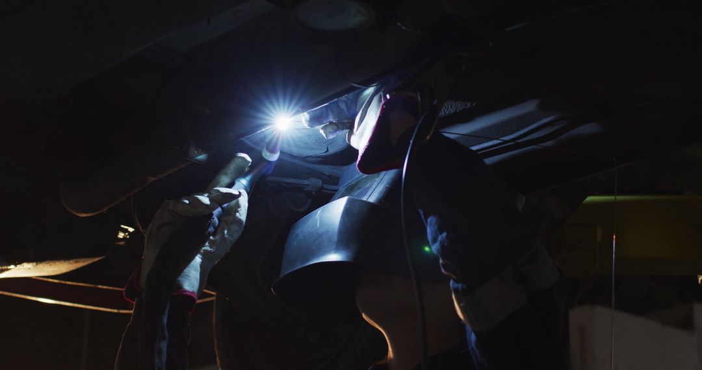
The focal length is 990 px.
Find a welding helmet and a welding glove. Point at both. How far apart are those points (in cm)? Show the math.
Welding helmet: pixel (352, 245), depth ≈ 165.0 cm
Welding glove: pixel (195, 209), depth ≈ 171.6 cm
Difference in the image plane ≈ 27.7 cm
Depth difference = 171.6 − 165.0 = 6.6 cm
Distance = √(difference in the image plane² + depth difference²) = √(27.7² + 6.6²) = 28.5 cm
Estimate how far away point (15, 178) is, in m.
1.812
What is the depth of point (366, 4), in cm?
141.5
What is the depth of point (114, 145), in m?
1.804
